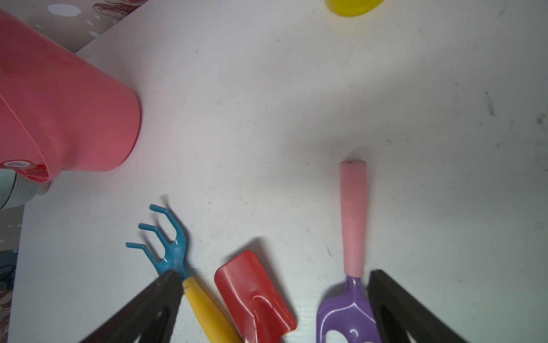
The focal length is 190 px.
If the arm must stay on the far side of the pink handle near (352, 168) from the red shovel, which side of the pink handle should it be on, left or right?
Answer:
right
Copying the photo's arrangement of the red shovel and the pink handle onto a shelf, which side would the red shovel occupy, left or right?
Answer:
left
